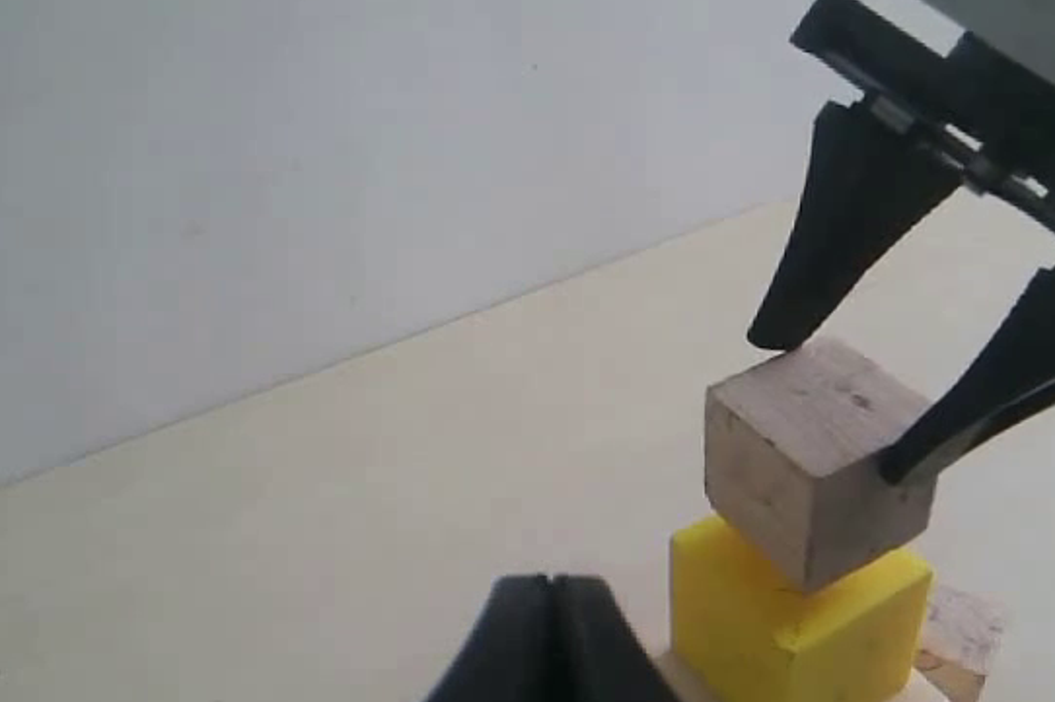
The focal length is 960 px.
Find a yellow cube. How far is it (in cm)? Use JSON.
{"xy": [797, 664], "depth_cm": 29.6}
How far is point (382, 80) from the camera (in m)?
0.60
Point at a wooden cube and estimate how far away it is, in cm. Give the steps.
Location: (800, 424)
Opposite edges: (771, 359), (871, 559)
Size in the image = sqrt((871 - 771)**2 + (559 - 359)**2) = 224 px
True size ~ 6.8 cm
Depth = focal length * true size / size in the image = 960 * 6.8 / 224 = 29.1 cm
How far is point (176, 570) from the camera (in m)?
0.54
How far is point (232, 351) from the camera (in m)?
0.64
